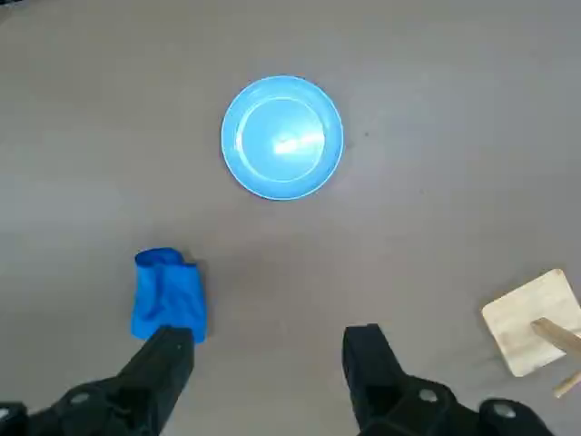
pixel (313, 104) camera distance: 0.574 metres
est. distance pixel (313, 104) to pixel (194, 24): 0.230 metres
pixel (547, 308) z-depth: 0.641 metres
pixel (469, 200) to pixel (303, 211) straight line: 0.292 metres
